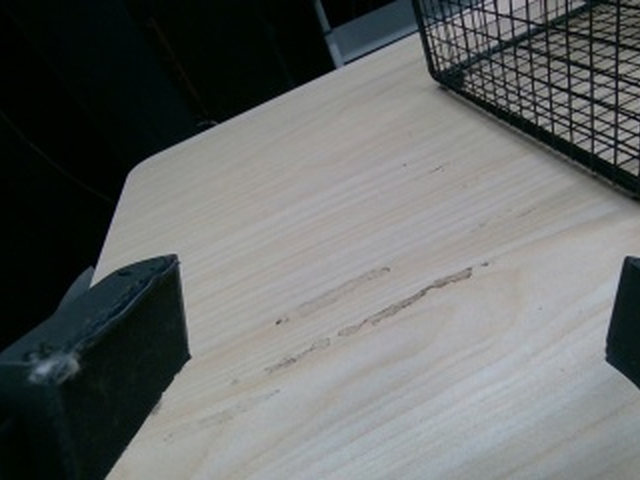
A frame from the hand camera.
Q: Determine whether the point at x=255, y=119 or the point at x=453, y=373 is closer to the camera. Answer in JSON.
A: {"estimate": "point at x=453, y=373"}
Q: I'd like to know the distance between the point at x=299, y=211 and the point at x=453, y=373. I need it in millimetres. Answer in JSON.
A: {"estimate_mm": 153}
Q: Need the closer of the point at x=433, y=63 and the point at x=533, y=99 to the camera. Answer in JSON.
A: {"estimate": "point at x=533, y=99"}
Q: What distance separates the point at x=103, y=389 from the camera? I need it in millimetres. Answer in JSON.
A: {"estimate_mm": 67}
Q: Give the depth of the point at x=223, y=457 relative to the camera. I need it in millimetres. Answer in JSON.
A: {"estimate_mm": 161}
